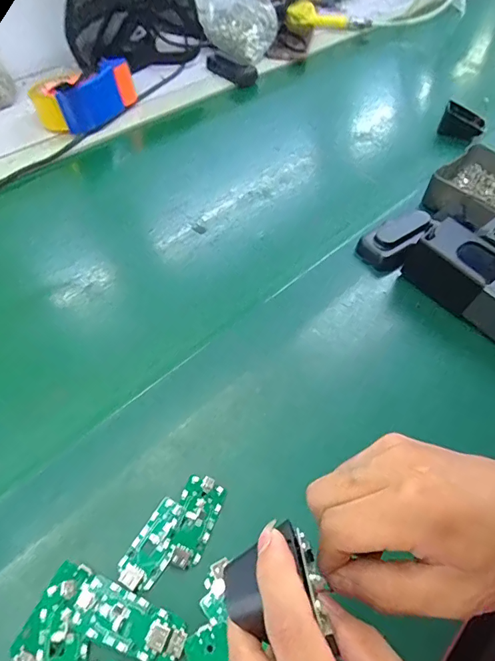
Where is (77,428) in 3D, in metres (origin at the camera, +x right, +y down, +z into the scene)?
(-0.384, 0.223, 0.986)

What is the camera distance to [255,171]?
627 mm

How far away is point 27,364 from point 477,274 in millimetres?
935

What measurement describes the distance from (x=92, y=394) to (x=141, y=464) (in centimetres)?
71.4

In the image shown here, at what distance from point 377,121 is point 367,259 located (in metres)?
0.379

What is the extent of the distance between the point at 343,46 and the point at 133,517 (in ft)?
3.335

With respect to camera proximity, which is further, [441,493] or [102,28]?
[102,28]

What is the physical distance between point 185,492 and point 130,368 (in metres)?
0.715

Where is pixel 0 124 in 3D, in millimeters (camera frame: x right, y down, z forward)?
(-400, -333, 706)

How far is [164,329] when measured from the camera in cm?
101.3

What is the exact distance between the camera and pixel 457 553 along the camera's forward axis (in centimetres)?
18.7

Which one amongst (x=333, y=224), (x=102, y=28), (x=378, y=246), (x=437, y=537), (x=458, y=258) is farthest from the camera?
(x=102, y=28)

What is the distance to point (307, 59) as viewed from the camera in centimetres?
92.2

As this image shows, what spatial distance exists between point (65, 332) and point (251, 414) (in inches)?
29.86

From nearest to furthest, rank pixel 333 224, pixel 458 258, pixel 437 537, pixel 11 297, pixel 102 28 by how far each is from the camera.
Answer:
pixel 437 537, pixel 458 258, pixel 333 224, pixel 102 28, pixel 11 297

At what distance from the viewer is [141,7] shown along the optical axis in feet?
2.741

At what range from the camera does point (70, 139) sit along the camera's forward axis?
661mm

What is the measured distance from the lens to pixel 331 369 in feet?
1.385

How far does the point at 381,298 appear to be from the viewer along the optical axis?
18.72 inches

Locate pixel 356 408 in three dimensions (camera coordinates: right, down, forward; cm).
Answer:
(9.9, 7.1, 39.7)

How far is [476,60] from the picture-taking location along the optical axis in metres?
0.916

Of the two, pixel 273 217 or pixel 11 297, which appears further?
pixel 11 297

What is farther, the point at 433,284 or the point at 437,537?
the point at 433,284
